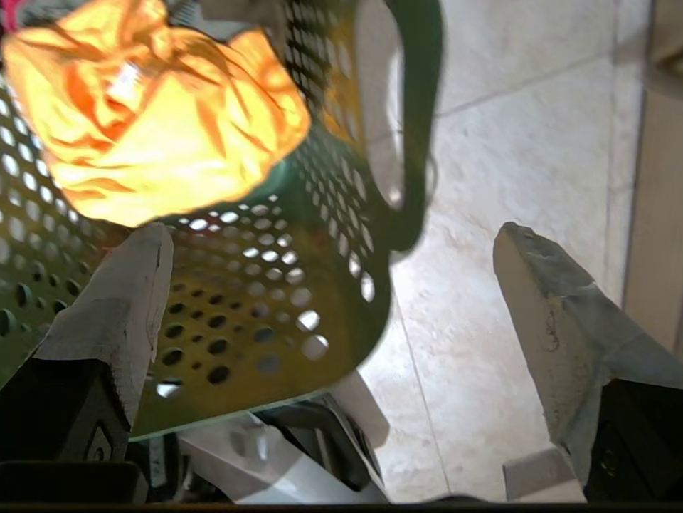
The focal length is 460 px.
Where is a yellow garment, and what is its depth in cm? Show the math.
Pixel: (166, 115)
Edges: (45, 147), (274, 56)
Apparent span = √((274 - 45)² + (147 - 56)²) = 246 px
Real span ≈ 19.0 cm
Distance = focal length × real span / apparent span = 460 × 19.0 / 246 = 35.5 cm
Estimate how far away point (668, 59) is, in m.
0.518
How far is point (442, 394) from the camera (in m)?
0.857
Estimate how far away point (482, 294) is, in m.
0.743
